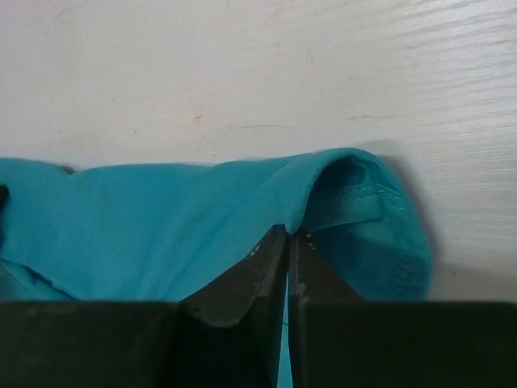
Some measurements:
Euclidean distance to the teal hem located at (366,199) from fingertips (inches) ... 1.3
